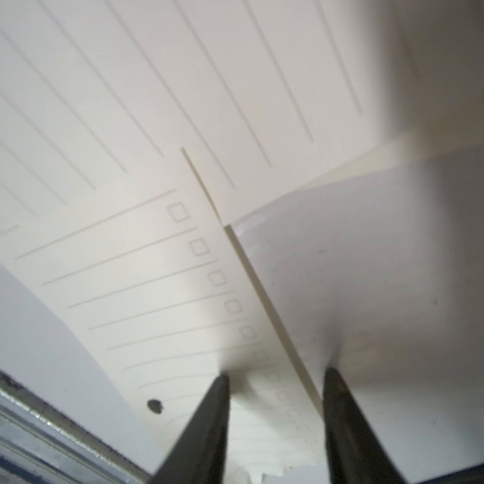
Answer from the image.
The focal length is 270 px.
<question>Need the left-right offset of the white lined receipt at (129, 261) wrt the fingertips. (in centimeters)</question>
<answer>left by 4.2 centimeters</answer>
